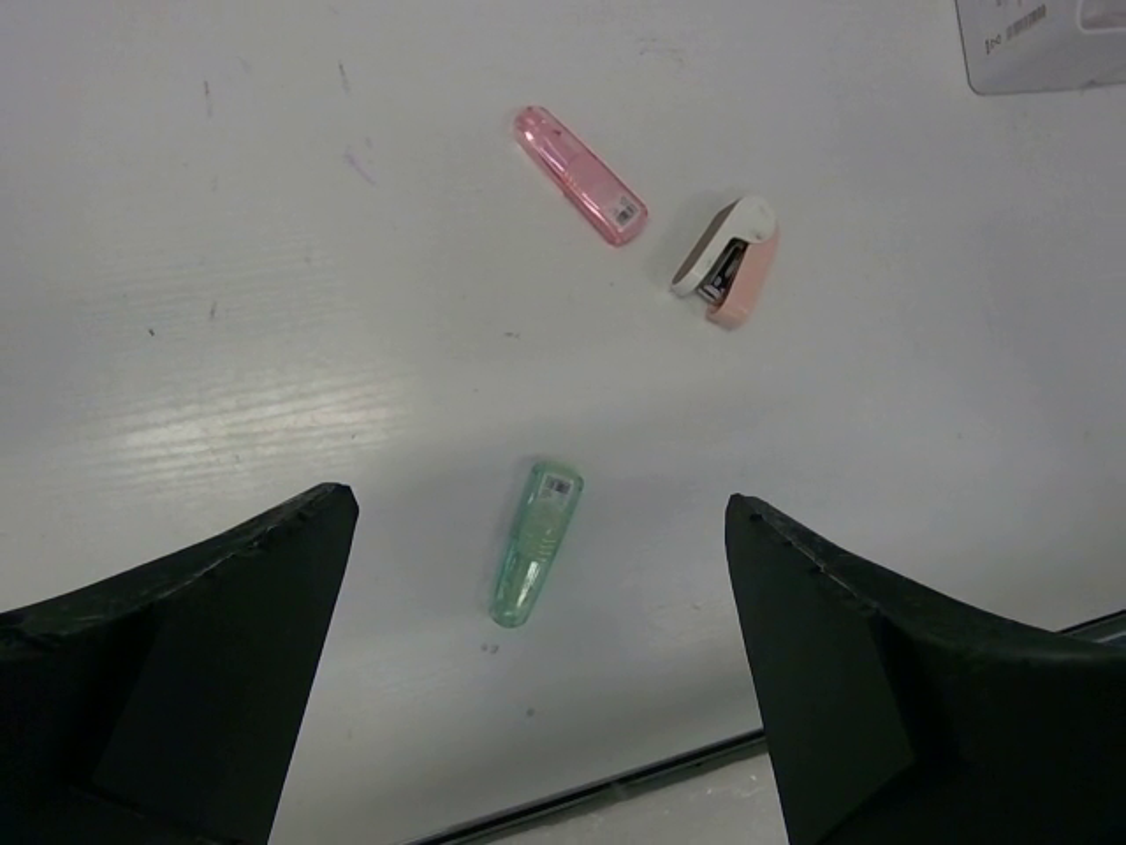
To grasp the green stick at pixel (533, 543), the gripper must open about 1.0 inches.
Based on the photo, the length of the green stick at pixel (533, 543) is estimated at 3.4 inches.
